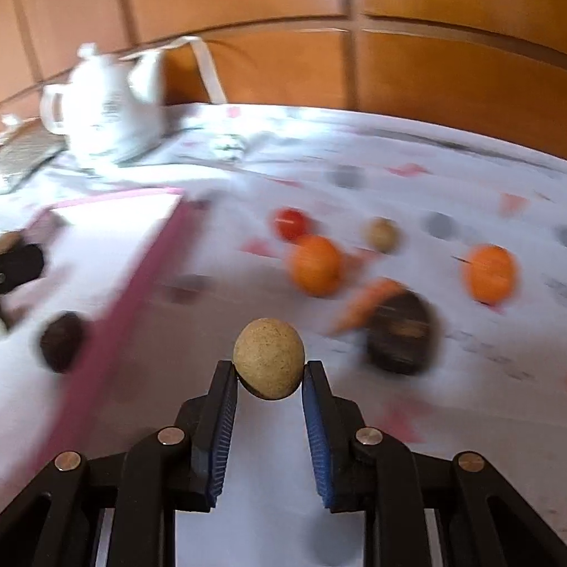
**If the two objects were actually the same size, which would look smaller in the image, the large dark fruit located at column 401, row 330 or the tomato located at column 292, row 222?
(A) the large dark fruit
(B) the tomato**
B

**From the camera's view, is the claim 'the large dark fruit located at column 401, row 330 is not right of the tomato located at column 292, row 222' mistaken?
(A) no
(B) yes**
B

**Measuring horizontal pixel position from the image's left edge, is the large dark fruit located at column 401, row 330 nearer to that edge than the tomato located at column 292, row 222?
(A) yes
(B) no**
B

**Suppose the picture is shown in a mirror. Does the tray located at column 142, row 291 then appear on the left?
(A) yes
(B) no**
B

